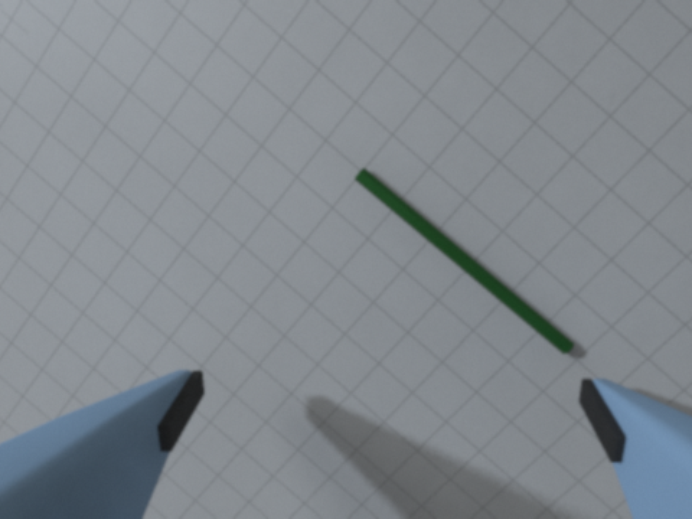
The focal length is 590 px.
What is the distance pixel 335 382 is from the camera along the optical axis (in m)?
0.132

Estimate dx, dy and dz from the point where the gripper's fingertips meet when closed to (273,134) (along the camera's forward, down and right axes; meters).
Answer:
(0.006, -0.051, -0.024)

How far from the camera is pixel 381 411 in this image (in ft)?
0.431

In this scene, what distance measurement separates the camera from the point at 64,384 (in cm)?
14.8

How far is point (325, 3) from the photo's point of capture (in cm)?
11.6

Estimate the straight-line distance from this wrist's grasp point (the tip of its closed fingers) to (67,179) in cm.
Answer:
8.5

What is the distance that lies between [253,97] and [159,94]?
2.1cm

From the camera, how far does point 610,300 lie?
11.5 centimetres

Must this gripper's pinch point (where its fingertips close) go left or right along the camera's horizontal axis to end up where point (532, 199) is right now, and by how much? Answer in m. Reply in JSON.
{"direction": "right", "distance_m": 0.028}

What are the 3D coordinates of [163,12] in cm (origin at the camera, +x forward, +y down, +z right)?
(12.3, -5.0, -3.7)

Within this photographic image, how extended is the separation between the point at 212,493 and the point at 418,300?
0.071 meters

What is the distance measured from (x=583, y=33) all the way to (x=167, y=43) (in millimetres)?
82

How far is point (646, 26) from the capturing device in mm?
104

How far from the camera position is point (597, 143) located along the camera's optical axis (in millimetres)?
110

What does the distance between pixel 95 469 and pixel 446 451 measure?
75 mm

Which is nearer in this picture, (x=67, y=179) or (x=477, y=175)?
(x=477, y=175)

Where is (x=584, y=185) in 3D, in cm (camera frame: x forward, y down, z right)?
(11.2, -1.4, 4.6)

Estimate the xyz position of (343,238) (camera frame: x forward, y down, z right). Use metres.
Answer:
(0.125, -0.004, 0.000)

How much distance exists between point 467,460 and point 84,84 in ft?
0.381

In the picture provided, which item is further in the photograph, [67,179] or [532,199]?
[67,179]

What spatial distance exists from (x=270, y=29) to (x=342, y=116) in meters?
0.022

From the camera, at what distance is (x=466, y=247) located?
0.120m

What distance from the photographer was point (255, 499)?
14.3 cm
